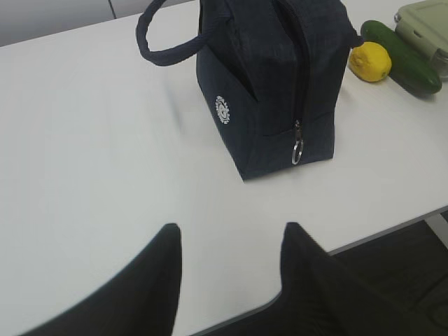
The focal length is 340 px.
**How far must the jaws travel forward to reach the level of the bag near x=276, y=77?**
Still 0.217 meters.

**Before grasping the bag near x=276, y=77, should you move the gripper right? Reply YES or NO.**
YES

